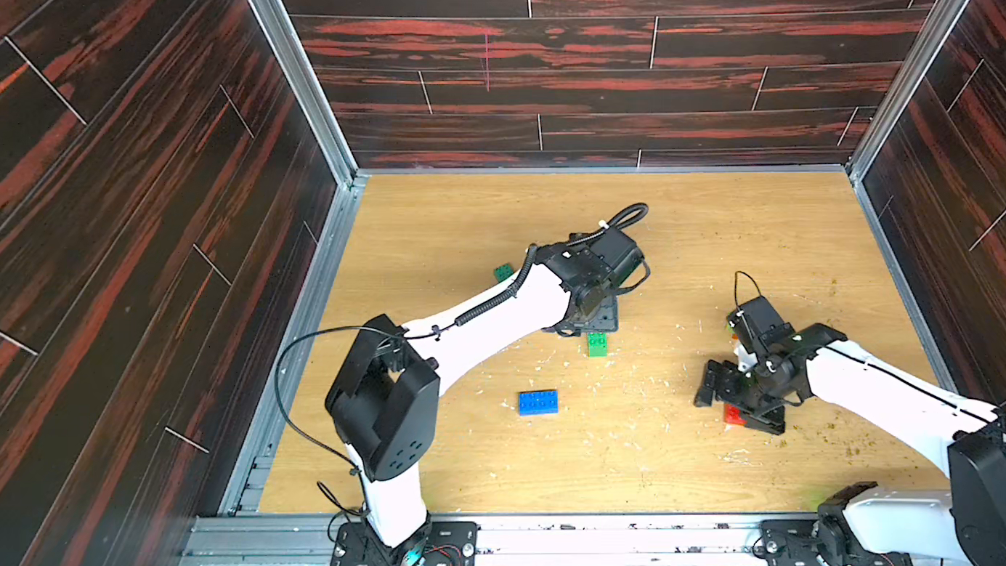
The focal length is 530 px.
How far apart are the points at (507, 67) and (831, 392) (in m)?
0.78
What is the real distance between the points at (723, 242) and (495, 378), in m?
0.53
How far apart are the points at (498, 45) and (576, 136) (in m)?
0.27
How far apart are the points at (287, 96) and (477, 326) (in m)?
0.78
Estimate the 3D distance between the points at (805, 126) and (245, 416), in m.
1.22
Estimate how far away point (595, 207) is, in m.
1.16
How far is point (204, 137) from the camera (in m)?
0.79
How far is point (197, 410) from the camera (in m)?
0.79
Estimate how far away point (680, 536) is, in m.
0.78
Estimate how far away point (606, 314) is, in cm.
77.5
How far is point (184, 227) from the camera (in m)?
0.76
